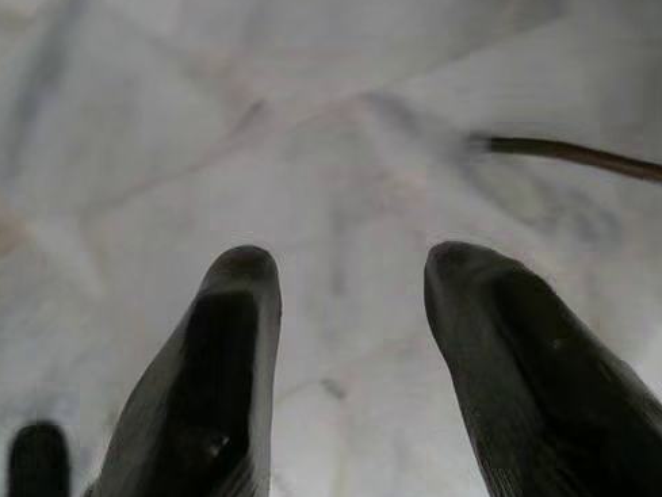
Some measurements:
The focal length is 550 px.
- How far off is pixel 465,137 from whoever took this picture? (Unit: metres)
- 0.816 m.
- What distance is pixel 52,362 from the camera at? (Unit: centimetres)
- 66.2 cm.
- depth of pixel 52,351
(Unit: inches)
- 26.2 in.
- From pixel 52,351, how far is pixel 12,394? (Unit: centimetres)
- 6.8 cm.
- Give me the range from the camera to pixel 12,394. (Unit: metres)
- 0.651 m.
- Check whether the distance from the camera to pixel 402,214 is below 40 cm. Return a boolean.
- False
